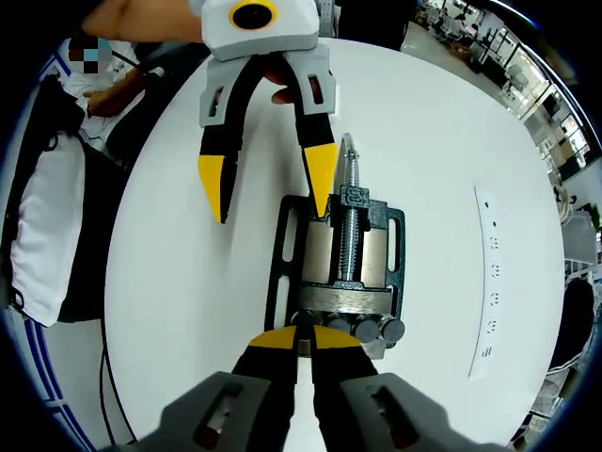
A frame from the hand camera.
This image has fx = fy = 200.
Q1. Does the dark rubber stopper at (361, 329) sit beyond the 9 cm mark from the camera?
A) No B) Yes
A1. B

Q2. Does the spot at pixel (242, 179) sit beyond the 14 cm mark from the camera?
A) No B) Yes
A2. B

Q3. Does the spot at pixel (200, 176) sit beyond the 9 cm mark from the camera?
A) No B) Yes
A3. B

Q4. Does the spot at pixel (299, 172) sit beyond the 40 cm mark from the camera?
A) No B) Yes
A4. A

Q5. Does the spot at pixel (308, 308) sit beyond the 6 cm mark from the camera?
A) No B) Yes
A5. B

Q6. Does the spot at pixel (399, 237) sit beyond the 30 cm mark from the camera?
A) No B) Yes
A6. A

